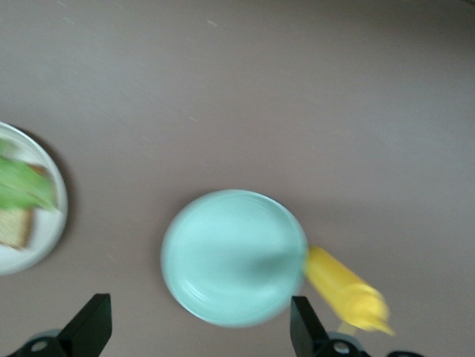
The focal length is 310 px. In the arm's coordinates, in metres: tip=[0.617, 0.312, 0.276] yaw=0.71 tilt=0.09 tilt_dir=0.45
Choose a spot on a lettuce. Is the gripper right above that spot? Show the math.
Lettuce: at (5, 178)
Where the gripper would land: (197, 209)
Gap right in the picture ≈ -0.238 m
Gap up in the picture ≈ 0.048 m
Picture right, in the arm's axes = (cos(yaw), sin(yaw)) = (cos(0.71), sin(0.71)) = (0.758, 0.652)
Picture up, in the arm's axes = (-sin(yaw), cos(yaw)) = (-0.652, 0.758)
Move = gap right * picture right + gap up * picture up = -0.238 * (0.758, 0.652) + 0.048 * (-0.652, 0.758) = (-0.212, -0.119) m
New position = tip + move = (0.617, 0.312) + (-0.212, -0.119) = (0.405, 0.193) m
Distance to move = sqrt((-0.212)^2 + (-0.119)^2) = 0.243 m
Lined up (within 0.02 m)? 0.243 >= 0.02, so no
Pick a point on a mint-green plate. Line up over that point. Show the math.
Mint-green plate: at (233, 258)
Where the gripper would land: (197, 209)
Gap right in the picture ≈ 0.051 m
Gap up in the picture ≈ -0.078 m
Picture right, in the arm's axes = (cos(yaw), sin(yaw)) = (cos(0.71), sin(0.71)) = (0.758, 0.652)
Picture up, in the arm's axes = (-sin(yaw), cos(yaw)) = (-0.652, 0.758)
Move = gap right * picture right + gap up * picture up = 0.051 * (0.758, 0.652) + (-0.078) * (-0.652, 0.758) = (0.090, -0.026) m
New position = tip + move = (0.617, 0.312) + (0.090, -0.026) = (0.707, 0.286) m
Distance to move = sqrt(0.090^2 + (-0.026)^2) = 0.094 m
Lined up before the move (within 0.02 m)? 0.094 >= 0.02, so no
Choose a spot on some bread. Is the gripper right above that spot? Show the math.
Bread: at (1, 225)
Where the gripper would land: (197, 209)
Gap right in the picture ≈ -0.257 m
Gap up in the picture ≈ -0.015 m
Picture right, in the arm's axes = (cos(yaw), sin(yaw)) = (cos(0.71), sin(0.71)) = (0.758, 0.652)
Picture up, in the arm's axes = (-sin(yaw), cos(yaw)) = (-0.652, 0.758)
Move = gap right * picture right + gap up * picture up = -0.257 * (0.758, 0.652) + (-0.015) * (-0.652, 0.758) = (-0.185, -0.179) m
New position = tip + move = (0.617, 0.312) + (-0.185, -0.179) = (0.432, 0.133) m
Distance to move = sqrt((-0.185)^2 + (-0.179)^2) = 0.257 m
Lined up (within 0.02 m)? 0.257 >= 0.02, so no
